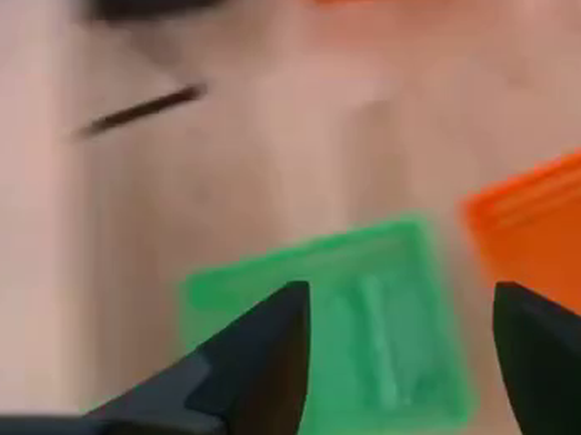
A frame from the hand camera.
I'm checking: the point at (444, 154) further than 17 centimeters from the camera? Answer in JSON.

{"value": true}

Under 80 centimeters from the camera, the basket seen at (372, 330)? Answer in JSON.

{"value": true}

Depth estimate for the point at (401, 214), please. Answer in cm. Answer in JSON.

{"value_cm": 33.8}

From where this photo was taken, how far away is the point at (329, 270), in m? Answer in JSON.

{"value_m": 0.345}

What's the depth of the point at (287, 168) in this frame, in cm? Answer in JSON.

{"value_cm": 37.4}

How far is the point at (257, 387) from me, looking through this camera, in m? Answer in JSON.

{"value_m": 0.071}

